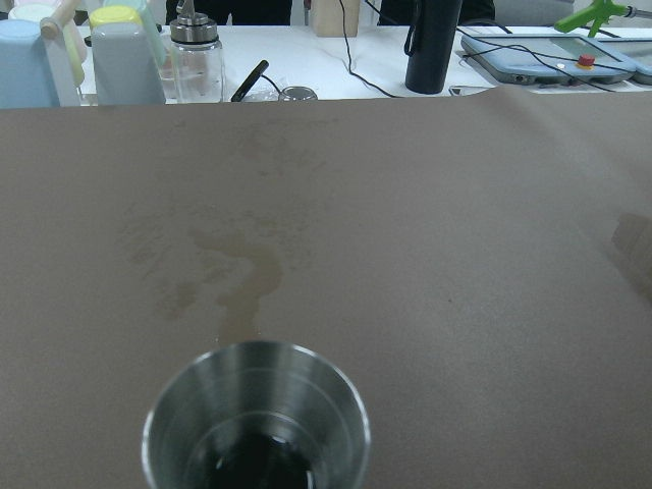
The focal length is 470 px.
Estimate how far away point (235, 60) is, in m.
0.922
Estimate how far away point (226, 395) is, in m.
0.194
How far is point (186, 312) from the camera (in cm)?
28.1
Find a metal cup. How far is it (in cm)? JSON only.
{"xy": [259, 413], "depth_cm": 20.3}
